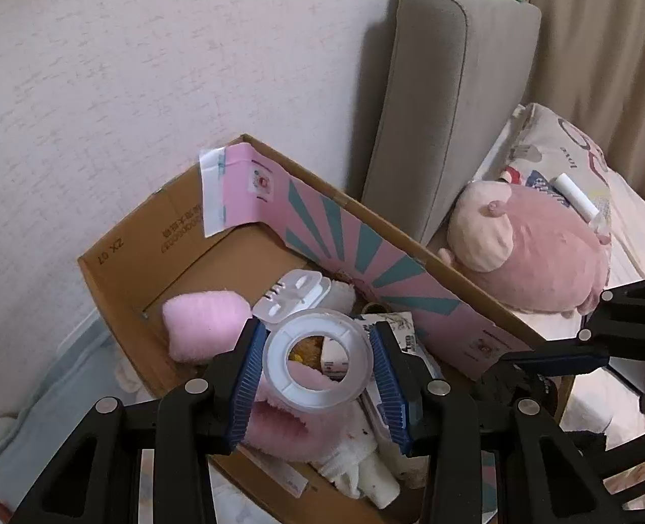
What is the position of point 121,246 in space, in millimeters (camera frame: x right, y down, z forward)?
(-169, -14, 225)

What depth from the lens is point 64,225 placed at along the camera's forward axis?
0.174 metres

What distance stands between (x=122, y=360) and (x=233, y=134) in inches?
9.84

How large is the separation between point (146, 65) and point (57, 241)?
0.145 meters

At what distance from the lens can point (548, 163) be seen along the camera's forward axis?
0.624m

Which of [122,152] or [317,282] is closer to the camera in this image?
[122,152]

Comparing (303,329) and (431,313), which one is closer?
(303,329)

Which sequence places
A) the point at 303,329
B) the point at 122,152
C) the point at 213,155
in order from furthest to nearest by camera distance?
the point at 213,155 > the point at 122,152 > the point at 303,329

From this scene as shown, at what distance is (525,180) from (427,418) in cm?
72.8

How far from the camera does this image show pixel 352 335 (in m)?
0.122

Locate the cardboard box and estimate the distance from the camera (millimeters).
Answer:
(125, 290), 245 millimeters

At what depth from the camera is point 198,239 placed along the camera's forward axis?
0.985ft

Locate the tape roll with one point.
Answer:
(318, 391)

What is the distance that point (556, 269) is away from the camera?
407 millimetres

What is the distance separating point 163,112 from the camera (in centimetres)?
19.7

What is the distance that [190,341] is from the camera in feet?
0.729

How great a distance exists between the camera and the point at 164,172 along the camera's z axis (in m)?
0.231

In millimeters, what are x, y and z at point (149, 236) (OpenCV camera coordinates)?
(-153, -23, 247)

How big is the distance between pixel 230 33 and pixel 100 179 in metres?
0.152
